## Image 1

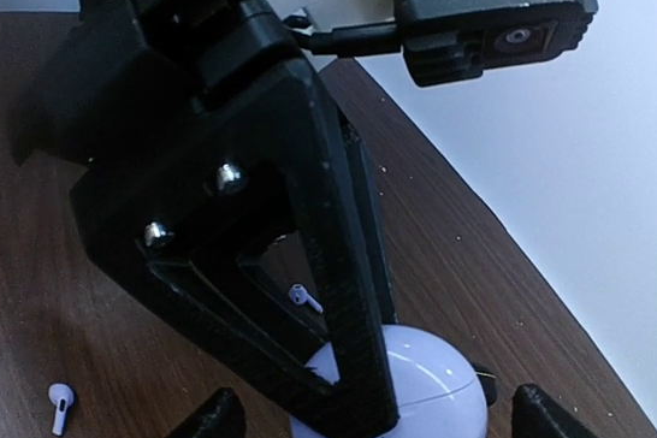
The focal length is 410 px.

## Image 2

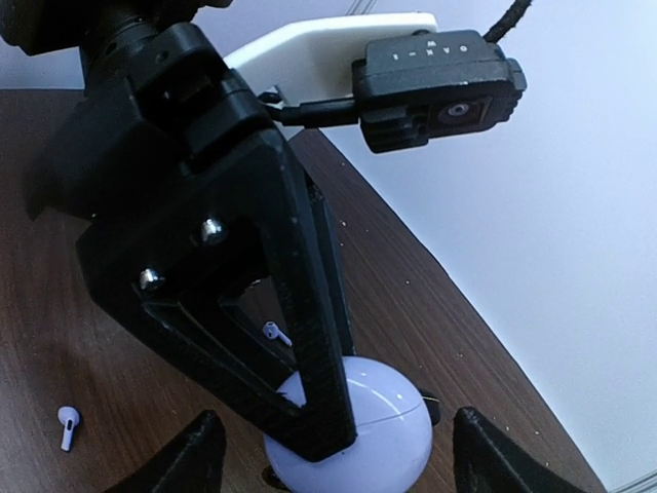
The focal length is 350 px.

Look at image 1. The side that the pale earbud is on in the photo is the left.
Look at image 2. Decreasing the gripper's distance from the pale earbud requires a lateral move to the left.
